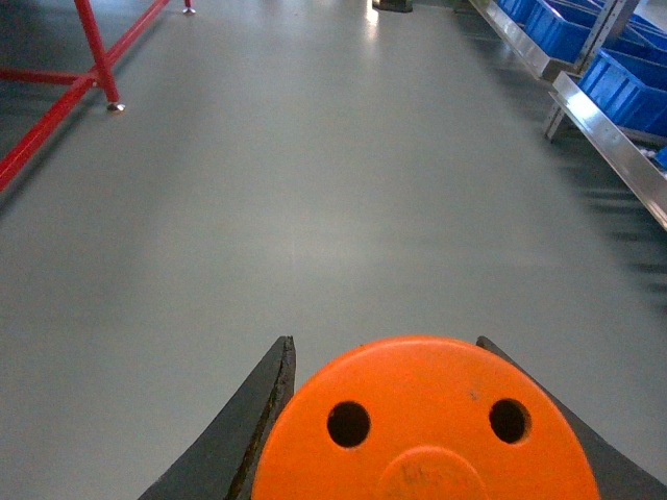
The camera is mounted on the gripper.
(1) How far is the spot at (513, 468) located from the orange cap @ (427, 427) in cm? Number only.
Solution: 1.9
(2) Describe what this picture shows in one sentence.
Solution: A round orange part with two dark holes sits at the bottom edge between dark angled pieces, in front of a mostly bare grey floor with a red frame and a metal rack of blue bins at the sides.
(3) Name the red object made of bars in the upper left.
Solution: A red metal frame
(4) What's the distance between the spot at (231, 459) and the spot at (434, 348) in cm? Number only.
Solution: 3.5
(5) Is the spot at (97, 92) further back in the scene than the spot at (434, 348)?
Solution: yes
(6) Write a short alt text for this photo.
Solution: A robot's wrist view of a smooth grey floor, with a red metal frame on the left and blue bins on a metal rack on the right.
